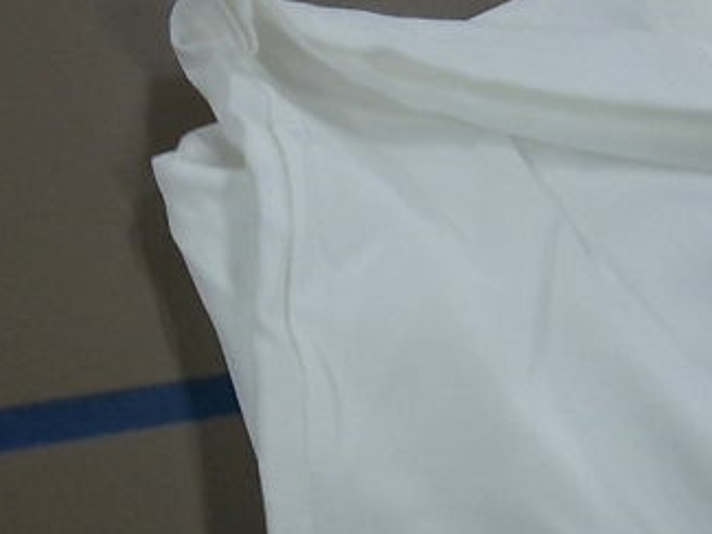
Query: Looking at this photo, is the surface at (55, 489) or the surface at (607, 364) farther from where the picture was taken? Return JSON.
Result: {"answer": "surface at (607, 364)"}
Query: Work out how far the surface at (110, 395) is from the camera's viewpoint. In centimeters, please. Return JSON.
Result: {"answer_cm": 22.1}
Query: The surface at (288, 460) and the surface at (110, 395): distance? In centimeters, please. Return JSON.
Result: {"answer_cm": 4.2}
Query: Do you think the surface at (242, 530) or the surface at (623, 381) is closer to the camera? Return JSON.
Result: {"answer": "surface at (242, 530)"}
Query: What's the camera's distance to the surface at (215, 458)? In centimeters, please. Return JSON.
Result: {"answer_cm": 22.0}
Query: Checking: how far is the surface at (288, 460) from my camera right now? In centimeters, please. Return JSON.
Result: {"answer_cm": 21.7}
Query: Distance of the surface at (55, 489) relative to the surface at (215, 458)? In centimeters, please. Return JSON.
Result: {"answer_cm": 3.4}
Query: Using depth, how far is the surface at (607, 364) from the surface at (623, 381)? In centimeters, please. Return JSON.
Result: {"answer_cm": 0.5}
